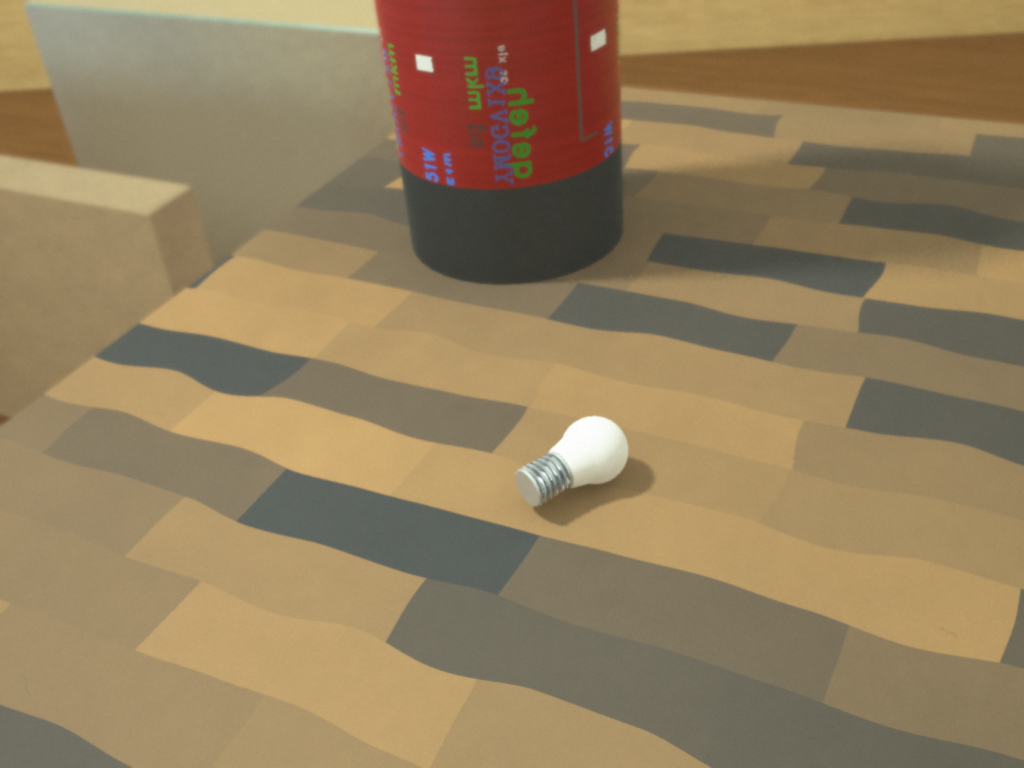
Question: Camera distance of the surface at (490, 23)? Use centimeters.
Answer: 35.2

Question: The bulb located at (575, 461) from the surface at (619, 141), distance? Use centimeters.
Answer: 16.0

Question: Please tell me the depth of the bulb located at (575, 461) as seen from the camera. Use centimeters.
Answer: 30.0

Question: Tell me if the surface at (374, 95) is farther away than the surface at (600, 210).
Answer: Yes

